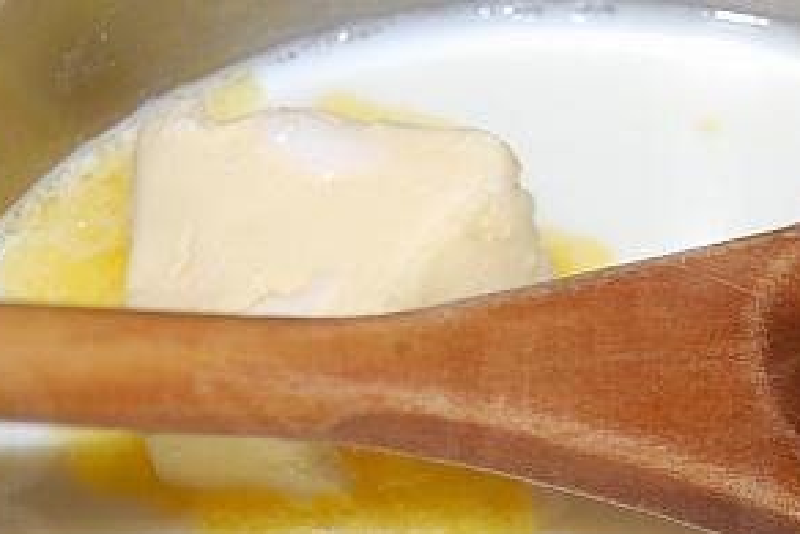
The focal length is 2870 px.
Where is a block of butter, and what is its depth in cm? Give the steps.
Pixel: (316, 242)
Edges: (130, 302), (513, 160)
Size in pixels = sqrt((513 - 130)^2 + (302 - 160)^2) = 408 px
Physical size ≈ 5.2 cm
Depth = focal length * physical size / size in pixels = 2870 * 5.2 / 408 = 36.6 cm
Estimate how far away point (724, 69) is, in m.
0.432
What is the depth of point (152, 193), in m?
0.373
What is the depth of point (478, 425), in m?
0.343
